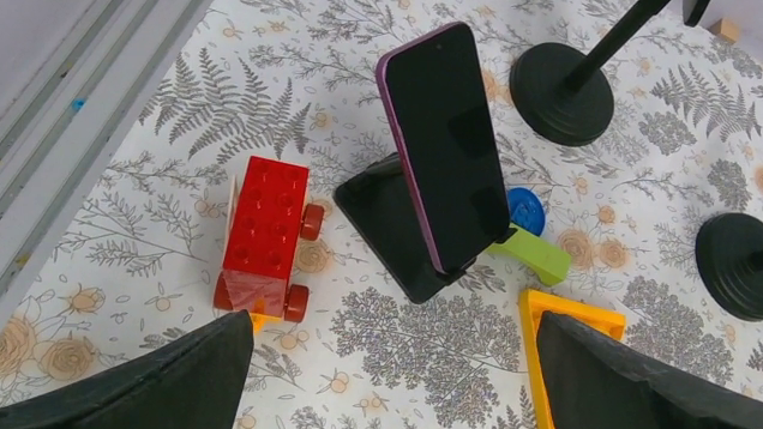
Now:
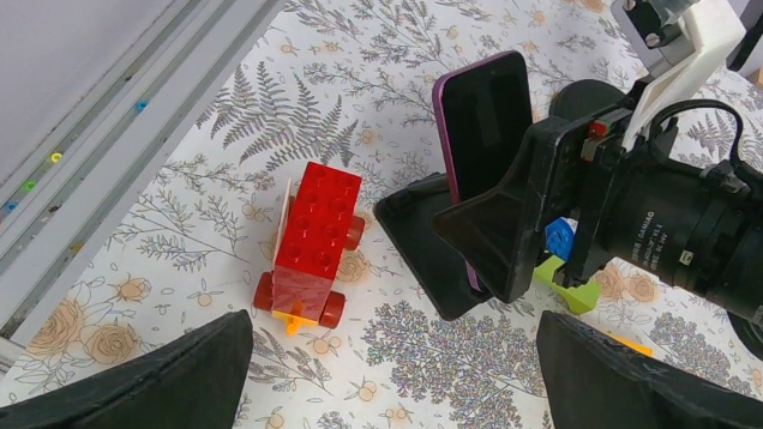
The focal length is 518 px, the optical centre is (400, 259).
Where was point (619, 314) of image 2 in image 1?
[591, 282]
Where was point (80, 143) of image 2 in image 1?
[16, 149]
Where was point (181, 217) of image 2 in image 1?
[131, 220]
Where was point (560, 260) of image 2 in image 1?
[528, 233]
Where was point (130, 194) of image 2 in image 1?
[74, 200]
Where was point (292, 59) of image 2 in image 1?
[235, 43]
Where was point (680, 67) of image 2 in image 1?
moved
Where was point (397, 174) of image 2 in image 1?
[355, 156]
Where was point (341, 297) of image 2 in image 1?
[305, 290]
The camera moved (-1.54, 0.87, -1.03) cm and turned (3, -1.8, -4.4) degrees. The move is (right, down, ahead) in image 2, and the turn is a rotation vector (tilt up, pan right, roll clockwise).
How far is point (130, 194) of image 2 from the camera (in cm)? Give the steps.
Same point in image 1: (74, 200)
Lens distortion: small
Corrected for the turn = (74, 200) rotated by (-3, 1.8, 4.4) degrees = (102, 205)
Disparity in x = 102 - 130 = -28 px
Pixels from centre = 102 - 400 = -298 px
Depth = (focal length * move right - pixels from centre * move ahead) / disparity = (518 * (-1.54) - (-298) * (-1.03)) / (-28) = (-797.72 - 306.94) / (-28) = -1104.66 / (-28) = 39.5 cm
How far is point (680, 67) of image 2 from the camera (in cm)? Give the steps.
Same point in image 1: it moved, so can't triangulate
Estimated depth: about 21.7 cm
